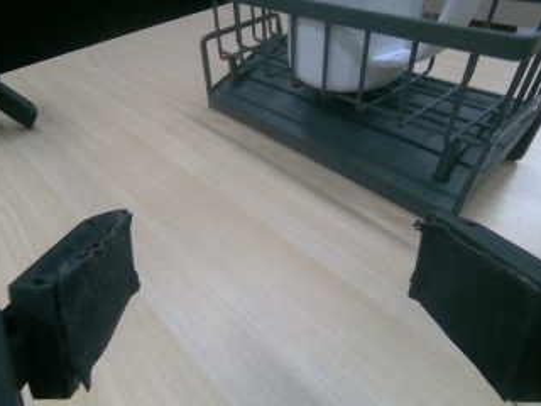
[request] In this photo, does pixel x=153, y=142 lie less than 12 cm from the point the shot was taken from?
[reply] No
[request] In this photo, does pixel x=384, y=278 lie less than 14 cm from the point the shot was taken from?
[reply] No
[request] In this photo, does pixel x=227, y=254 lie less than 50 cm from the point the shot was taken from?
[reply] Yes
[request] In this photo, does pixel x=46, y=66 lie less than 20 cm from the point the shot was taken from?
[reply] No
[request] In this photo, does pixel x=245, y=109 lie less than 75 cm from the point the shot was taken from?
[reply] Yes
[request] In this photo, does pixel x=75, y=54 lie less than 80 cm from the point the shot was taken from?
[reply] Yes
